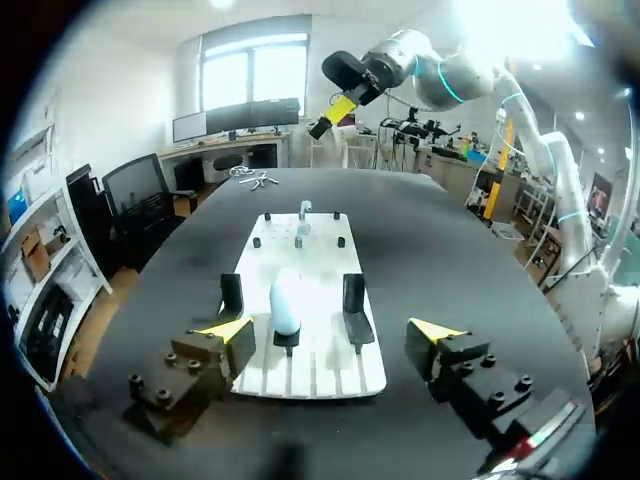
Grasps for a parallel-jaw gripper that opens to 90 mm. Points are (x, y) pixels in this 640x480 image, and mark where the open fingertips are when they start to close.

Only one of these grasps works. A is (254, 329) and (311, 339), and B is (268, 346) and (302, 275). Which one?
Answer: B

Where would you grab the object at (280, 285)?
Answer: [[261, 309], [314, 315]]

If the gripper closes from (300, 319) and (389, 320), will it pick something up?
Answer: No

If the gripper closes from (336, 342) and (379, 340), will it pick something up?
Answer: Yes

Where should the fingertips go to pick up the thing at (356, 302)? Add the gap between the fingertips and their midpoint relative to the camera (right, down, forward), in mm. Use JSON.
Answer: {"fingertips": [[331, 321], [376, 318]], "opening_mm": 43, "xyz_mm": [23, 70, 186]}

